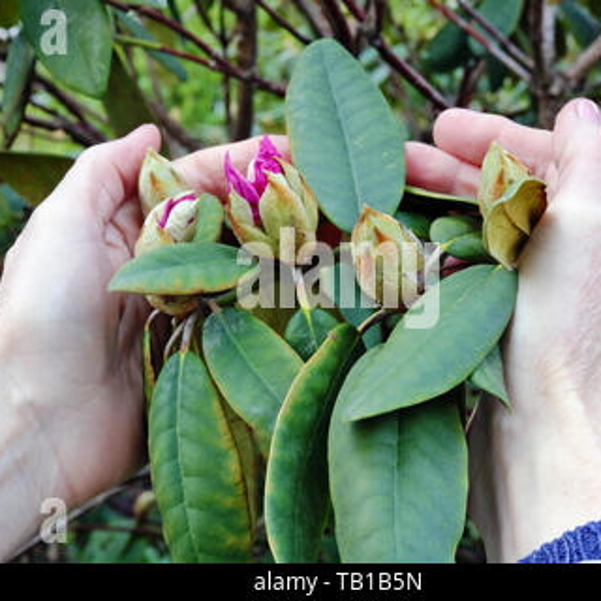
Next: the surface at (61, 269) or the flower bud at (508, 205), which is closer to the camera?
flower bud at (508, 205)
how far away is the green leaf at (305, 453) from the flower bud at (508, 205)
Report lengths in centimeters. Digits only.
13.9
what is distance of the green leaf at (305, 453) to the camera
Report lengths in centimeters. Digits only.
53.9
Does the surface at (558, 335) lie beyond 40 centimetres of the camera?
yes
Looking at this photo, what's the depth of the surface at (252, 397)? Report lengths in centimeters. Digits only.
56.8
